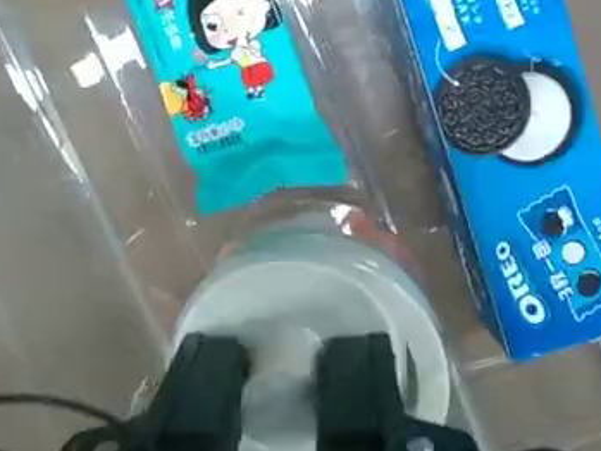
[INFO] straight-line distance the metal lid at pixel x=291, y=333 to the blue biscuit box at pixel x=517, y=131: 14.5cm.
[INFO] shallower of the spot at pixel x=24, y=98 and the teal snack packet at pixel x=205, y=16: The teal snack packet at pixel x=205, y=16.
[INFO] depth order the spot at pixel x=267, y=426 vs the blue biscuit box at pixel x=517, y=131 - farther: The blue biscuit box at pixel x=517, y=131.
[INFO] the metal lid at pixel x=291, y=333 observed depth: 16.0cm.
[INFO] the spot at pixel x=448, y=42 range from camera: 25.1cm.
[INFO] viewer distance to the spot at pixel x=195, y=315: 16.5cm.
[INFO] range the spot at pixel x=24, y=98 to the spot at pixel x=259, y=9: 18.2cm.
